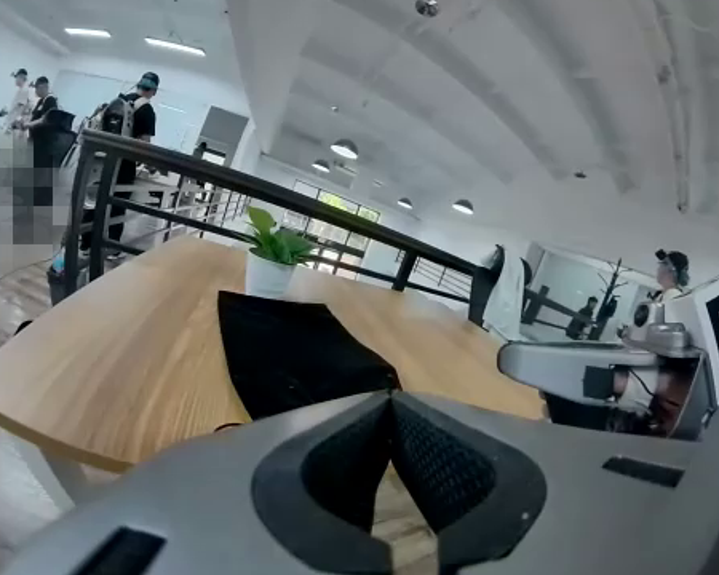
<question>distance from the spot at (548,392) to the bag at (293,348) (mm)?</question>
<answer>340 millimeters</answer>
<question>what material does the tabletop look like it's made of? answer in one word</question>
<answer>wood</answer>
<question>Which of the two, the spot at (173,253) or the spot at (368,374), is further from the camera?</question>
<answer>the spot at (173,253)</answer>
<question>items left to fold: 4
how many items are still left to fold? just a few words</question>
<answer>4 items</answer>
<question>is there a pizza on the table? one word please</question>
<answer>no</answer>
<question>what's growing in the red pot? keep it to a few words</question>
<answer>the pot is white, with a leafy plant</answer>
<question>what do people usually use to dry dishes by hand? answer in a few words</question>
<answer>a dish towel</answer>
<question>What distance is the spot at (568,361) from the camera at (mm)?</question>
<answer>112 millimeters</answer>
